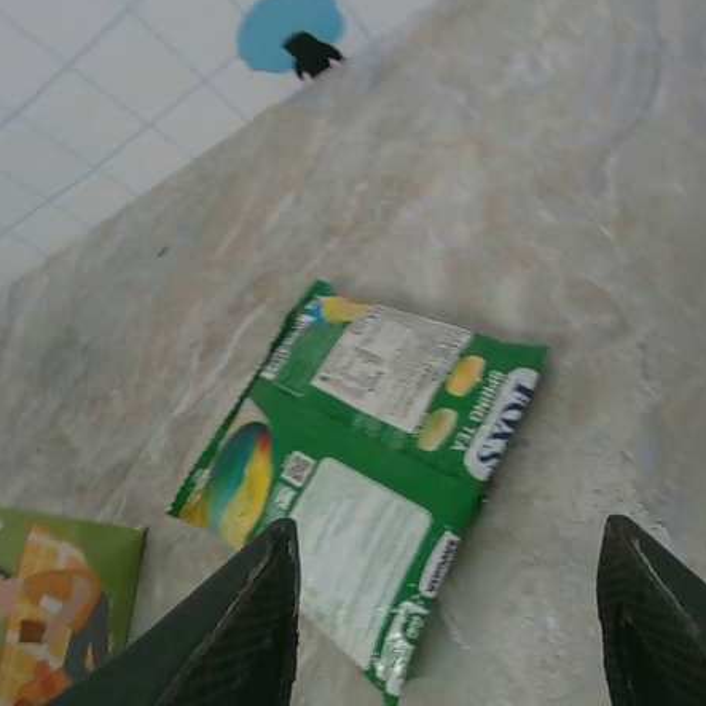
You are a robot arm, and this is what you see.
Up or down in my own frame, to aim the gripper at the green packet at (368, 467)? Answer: down
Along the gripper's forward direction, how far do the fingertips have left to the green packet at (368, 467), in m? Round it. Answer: 0.12m
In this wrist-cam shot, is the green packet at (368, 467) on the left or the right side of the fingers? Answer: left
